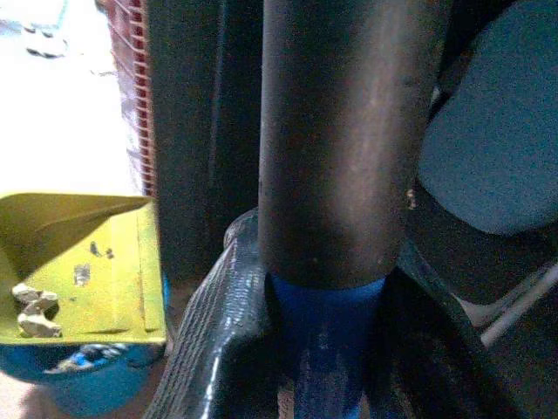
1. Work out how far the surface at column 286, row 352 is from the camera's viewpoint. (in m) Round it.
0.07
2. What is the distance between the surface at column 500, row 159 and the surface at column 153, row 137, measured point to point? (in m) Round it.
0.64
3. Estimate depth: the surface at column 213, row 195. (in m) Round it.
0.83
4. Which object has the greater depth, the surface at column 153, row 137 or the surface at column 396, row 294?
surface at column 153, row 137
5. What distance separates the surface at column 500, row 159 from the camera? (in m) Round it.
0.63
